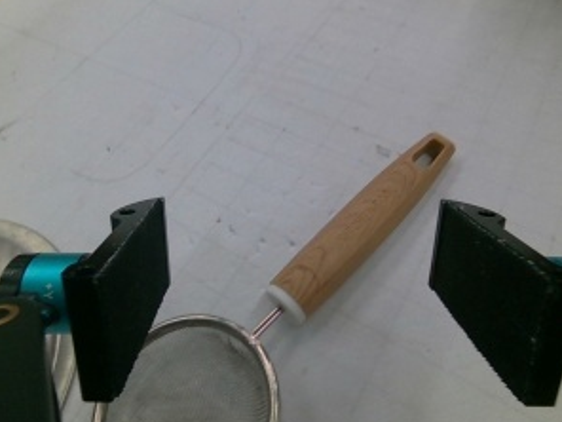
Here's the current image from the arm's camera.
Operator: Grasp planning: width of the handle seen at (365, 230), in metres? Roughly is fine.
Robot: around 0.02m
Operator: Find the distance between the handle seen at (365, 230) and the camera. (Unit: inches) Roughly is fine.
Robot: around 7in
